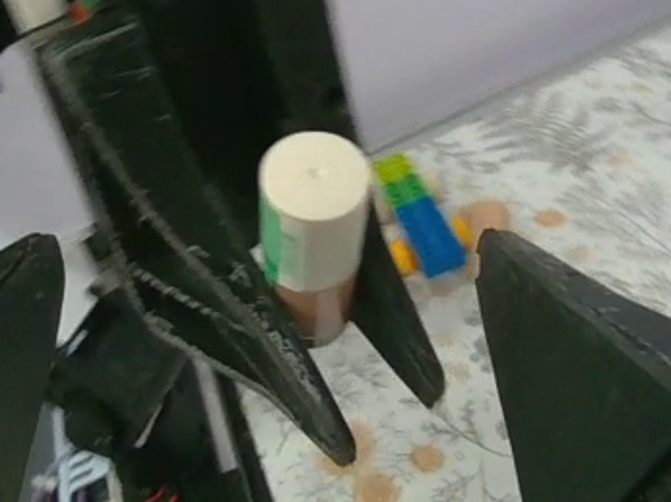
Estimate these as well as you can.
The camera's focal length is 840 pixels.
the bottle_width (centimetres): 2.3
